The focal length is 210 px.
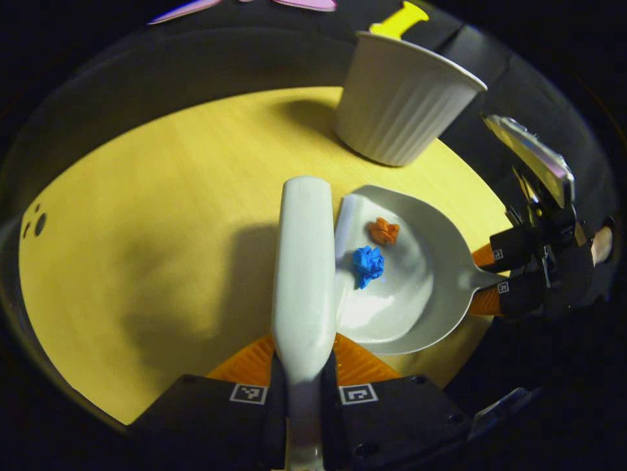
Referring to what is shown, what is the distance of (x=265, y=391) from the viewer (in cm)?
6.2

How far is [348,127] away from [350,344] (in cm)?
30.8

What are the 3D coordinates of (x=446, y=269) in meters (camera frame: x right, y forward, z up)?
(0.158, 0.208, -0.045)

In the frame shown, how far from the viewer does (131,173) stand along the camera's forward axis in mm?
196

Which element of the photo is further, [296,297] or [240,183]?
[240,183]

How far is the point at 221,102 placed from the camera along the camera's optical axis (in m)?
0.313

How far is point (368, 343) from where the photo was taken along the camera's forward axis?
0.549 ft

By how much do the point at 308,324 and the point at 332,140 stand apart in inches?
11.96

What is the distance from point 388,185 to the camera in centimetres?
27.6

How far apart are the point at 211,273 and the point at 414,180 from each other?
1.040 ft

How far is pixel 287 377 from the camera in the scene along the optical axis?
88 millimetres

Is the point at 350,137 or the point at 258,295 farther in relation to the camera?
the point at 350,137

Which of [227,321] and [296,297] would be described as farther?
[227,321]

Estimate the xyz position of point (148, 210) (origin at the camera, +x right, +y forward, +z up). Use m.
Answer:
(-0.187, 0.183, 0.033)

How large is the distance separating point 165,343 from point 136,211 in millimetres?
169

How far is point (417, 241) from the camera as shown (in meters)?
0.231

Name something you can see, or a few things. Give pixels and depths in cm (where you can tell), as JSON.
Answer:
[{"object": "white ribbed garbage bin", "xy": [402, 101]}, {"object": "yellow wooden desktop", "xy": [157, 216], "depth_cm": 18.4}, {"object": "dustpan", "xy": [405, 281], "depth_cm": 20.8}, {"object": "small grey broom", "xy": [304, 261], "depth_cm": 11.6}]

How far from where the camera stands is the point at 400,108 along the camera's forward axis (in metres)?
0.196
